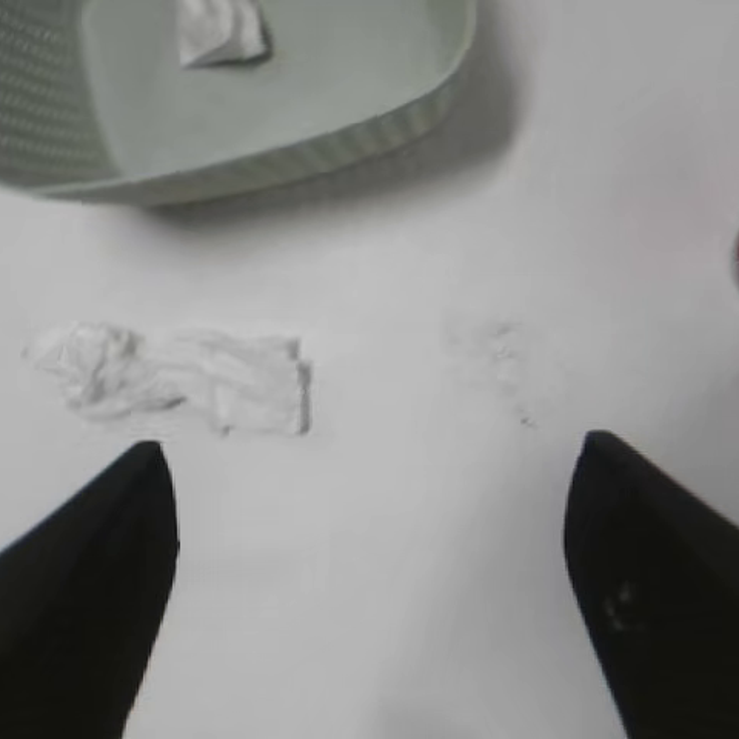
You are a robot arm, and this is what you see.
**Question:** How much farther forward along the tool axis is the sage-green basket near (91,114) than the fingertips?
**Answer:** Around 282 mm forward.

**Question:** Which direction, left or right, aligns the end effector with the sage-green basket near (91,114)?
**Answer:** My answer: left.

